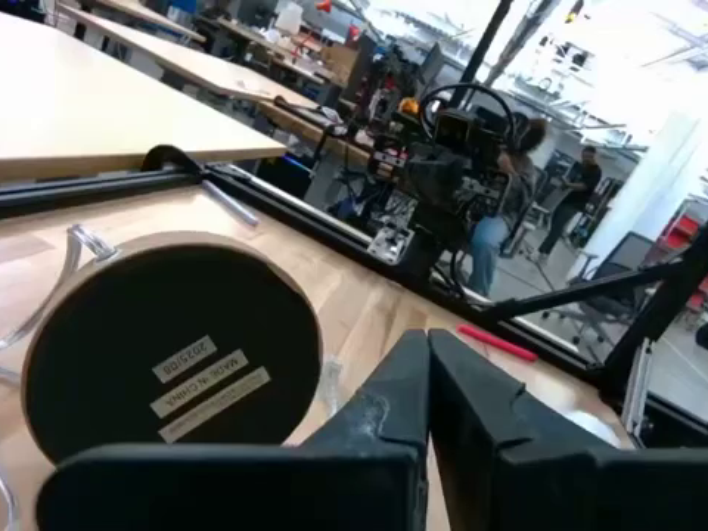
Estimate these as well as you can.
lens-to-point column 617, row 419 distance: 66.3 cm.
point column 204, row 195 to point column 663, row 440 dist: 81.9 cm.
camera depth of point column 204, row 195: 73.6 cm.
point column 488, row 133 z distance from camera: 56.1 cm.
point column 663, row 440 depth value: 72.7 cm.
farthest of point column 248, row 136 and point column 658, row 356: Point column 248, row 136.
